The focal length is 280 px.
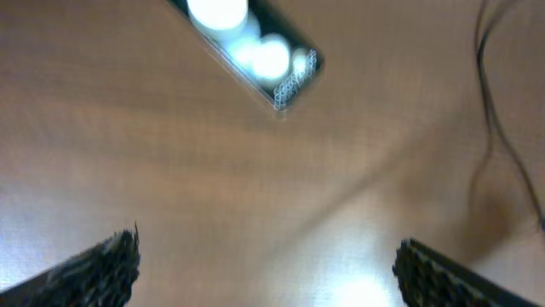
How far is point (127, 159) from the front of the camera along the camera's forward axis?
25.9cm

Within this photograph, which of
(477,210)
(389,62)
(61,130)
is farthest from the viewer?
(477,210)

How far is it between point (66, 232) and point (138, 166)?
0.09 metres

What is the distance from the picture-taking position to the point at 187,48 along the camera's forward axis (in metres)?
0.27

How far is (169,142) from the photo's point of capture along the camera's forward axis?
0.871 feet

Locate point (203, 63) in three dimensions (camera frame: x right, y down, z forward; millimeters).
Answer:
(-67, -89, 270)

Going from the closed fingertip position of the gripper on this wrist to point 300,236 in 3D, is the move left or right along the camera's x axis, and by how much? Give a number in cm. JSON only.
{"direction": "right", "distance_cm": 3.0}

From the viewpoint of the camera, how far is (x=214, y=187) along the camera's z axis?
0.900 feet

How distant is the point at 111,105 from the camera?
255mm

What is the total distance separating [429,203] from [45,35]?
42.5cm

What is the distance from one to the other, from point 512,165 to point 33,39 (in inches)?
20.91

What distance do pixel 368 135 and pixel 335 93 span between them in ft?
0.19

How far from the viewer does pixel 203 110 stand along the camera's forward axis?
271 millimetres

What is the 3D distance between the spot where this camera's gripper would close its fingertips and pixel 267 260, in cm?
20.6

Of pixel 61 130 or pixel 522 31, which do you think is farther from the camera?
pixel 522 31

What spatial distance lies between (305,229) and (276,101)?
0.14 meters

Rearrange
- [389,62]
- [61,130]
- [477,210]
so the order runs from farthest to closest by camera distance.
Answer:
[477,210], [389,62], [61,130]

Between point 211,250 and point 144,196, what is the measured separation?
0.275ft

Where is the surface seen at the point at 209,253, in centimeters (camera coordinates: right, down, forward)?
(-6.3, 9.9, 27.5)

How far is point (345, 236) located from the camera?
302mm

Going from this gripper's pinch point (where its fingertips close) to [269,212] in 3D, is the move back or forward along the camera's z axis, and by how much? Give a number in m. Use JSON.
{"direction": "forward", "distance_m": 0.190}

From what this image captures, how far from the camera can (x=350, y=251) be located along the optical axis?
30.3 cm

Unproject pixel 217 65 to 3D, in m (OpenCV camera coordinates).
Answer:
(-0.054, -0.088, 0.272)

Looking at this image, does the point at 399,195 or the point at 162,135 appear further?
the point at 399,195

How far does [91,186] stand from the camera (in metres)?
0.25

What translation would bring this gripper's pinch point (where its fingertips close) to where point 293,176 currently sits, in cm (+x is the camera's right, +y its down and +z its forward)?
(2.2, -1.1, 19.4)
